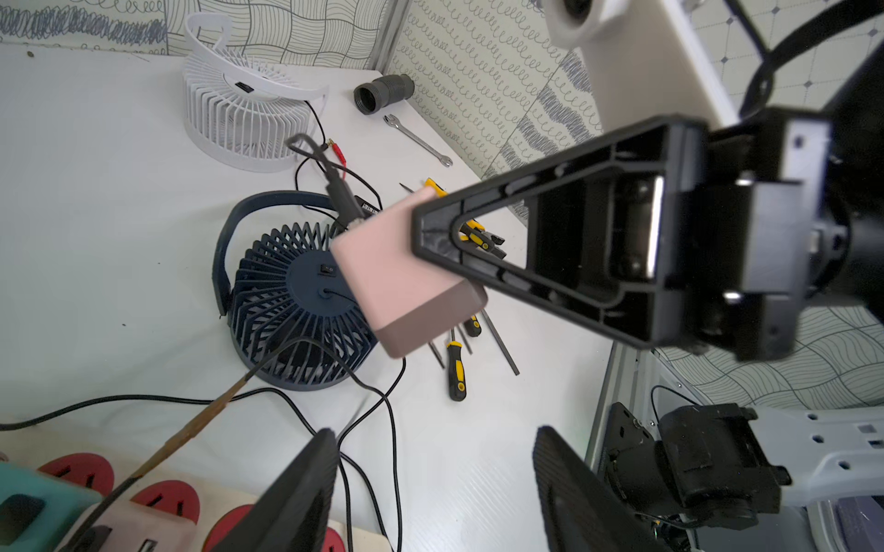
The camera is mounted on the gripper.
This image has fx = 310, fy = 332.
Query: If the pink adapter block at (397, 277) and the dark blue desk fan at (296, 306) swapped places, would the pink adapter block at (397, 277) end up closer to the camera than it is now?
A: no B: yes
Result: A
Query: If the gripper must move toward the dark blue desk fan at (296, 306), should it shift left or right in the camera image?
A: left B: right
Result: A
